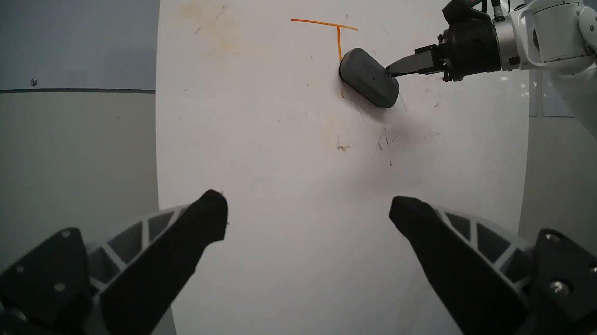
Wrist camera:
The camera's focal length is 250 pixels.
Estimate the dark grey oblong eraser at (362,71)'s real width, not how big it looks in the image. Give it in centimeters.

6.1cm

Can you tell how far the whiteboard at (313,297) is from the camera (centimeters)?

40.6cm

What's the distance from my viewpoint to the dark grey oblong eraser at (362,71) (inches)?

15.6in

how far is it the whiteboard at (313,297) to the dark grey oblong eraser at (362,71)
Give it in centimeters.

38.3cm

